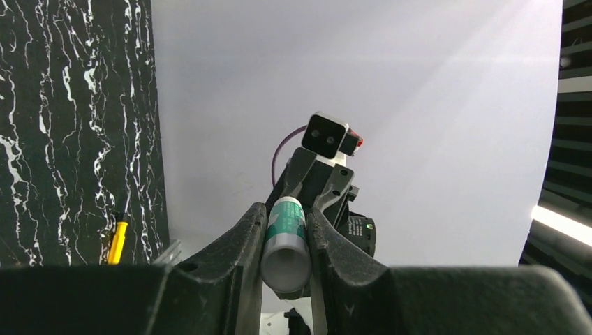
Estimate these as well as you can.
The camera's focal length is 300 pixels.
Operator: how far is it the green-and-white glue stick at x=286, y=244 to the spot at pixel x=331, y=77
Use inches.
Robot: Approx. 28 inches
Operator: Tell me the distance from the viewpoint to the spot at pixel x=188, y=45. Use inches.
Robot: Approx. 30 inches
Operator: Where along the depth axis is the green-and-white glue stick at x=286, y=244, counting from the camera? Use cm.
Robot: Approx. 11 centimetres
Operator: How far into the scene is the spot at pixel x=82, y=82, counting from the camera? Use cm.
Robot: Approx. 50 centimetres
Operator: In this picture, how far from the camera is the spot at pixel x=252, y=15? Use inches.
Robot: Approx. 29 inches
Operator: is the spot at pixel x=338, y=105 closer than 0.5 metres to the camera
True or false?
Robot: False
